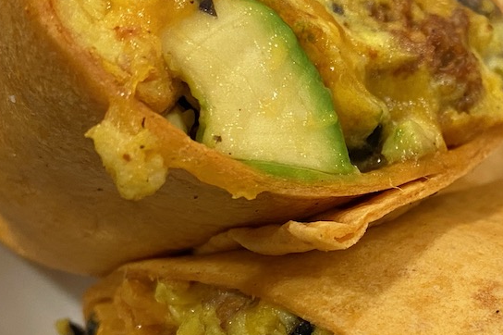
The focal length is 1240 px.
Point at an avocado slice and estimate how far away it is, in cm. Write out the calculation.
Pixel: (257, 89)
Endpoints: (190, 13), (340, 175)
Span in pixels = sqrt((340 - 190)**2 + (175 - 13)**2) = 221 px
True span ~ 2.8 cm
Distance from the camera = focal length * true span / span in pixels = 1240 * 2.8 / 221 = 15.7 cm
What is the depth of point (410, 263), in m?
0.173
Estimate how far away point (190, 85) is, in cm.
15.8
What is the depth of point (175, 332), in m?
0.189
